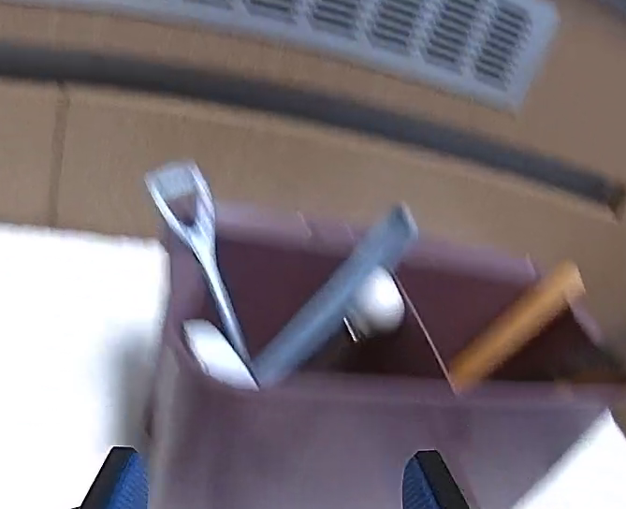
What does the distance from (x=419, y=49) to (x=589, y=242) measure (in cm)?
24.4

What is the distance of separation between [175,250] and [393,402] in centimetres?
8.6

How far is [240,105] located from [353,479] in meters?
0.241

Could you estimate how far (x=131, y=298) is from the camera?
1.040ft

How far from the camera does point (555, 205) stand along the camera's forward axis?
0.435 metres

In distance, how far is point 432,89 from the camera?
1.173 feet

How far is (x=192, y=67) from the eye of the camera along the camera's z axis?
32.0cm

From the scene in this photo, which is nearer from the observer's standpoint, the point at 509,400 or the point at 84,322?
the point at 509,400

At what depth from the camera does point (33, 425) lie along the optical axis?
223mm

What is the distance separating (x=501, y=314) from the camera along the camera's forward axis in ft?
0.852

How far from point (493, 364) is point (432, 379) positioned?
7.9cm

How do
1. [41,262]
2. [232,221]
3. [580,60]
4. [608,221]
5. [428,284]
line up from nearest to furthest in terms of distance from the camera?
[232,221]
[428,284]
[41,262]
[580,60]
[608,221]

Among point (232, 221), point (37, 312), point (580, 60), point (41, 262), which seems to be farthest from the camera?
point (580, 60)

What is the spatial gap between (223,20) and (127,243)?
15.5 cm

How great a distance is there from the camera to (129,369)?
273mm

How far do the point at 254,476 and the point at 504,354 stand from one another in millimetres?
158

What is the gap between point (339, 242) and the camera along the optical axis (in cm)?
22.5

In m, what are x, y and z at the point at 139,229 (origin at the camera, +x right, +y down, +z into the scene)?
(-0.113, -0.017, 0.367)

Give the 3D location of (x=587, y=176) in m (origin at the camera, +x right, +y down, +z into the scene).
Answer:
(0.225, -0.067, 0.432)

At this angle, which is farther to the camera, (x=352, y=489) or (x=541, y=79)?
(x=541, y=79)

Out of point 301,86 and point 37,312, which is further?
point 301,86

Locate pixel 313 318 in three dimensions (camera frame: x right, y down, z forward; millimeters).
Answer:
(0, 24, 215)

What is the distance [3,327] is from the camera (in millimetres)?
265
